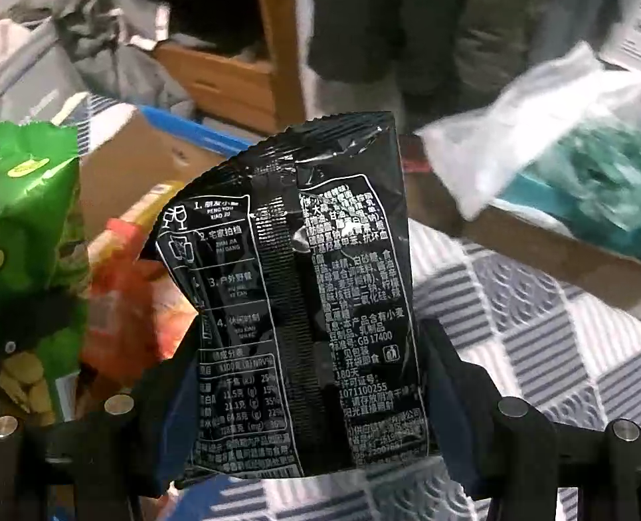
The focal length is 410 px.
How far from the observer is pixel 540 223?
0.420m

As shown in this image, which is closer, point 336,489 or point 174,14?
point 336,489

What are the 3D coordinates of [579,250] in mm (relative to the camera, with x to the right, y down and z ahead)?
(319, -6, 433)

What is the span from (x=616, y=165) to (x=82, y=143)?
0.643 m

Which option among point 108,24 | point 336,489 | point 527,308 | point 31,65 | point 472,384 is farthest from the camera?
point 108,24

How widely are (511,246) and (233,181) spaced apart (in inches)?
18.22

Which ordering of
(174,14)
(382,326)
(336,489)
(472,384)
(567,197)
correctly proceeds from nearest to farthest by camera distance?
1. (472,384)
2. (382,326)
3. (336,489)
4. (567,197)
5. (174,14)

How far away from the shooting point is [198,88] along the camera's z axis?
87.2cm

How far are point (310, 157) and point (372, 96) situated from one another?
656mm

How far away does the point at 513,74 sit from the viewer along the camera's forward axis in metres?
0.401

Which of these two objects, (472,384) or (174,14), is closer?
(472,384)

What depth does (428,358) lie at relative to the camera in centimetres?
10.2

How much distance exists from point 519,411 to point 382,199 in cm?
6.6

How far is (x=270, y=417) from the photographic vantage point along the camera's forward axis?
0.104m

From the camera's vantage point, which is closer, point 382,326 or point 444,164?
point 382,326

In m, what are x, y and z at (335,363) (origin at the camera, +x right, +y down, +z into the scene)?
(0.004, 0.027, 0.105)

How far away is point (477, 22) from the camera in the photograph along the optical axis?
1.194 ft

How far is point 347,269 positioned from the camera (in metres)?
0.107

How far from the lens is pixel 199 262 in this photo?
107mm

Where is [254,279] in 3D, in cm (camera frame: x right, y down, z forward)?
(-1.7, 0.5, 10.7)

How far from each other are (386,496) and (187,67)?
91.1 cm

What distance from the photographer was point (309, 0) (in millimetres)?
472
